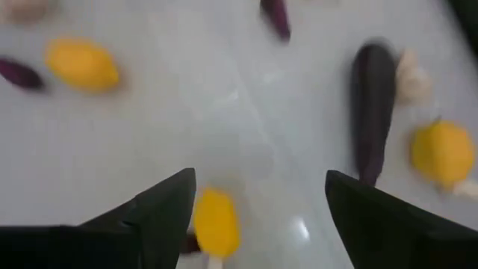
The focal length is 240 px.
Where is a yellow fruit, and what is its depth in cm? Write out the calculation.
Location: (216, 223)
Opposite edges: (195, 228), (236, 218)
Apparent size = sqrt((236 - 195)^2 + (228 - 218)^2) = 42 px
Physical size: about 4.2 cm
Depth = focal length * physical size / apparent size = 240 * 4.2 / 42 = 24.0 cm
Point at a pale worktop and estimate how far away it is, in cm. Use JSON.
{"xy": [149, 128], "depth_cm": 26.9}
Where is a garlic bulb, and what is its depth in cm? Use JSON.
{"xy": [414, 75], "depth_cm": 25.0}
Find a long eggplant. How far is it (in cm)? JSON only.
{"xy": [371, 104], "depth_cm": 25.1}
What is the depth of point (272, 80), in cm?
27.8
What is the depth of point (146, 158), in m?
0.268
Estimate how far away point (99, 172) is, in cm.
26.5
